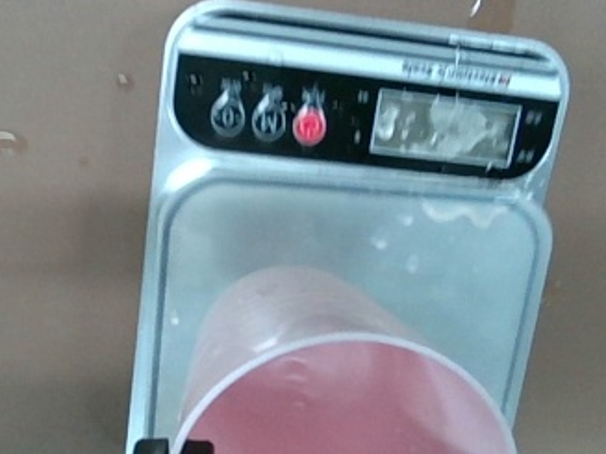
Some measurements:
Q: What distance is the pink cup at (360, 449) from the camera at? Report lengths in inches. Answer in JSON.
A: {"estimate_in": 8.6}
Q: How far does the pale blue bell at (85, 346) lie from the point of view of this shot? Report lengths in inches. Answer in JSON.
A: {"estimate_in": null}
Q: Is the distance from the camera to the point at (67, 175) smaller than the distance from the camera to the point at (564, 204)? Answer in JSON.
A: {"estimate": true}
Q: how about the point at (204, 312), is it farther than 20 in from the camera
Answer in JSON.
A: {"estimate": false}
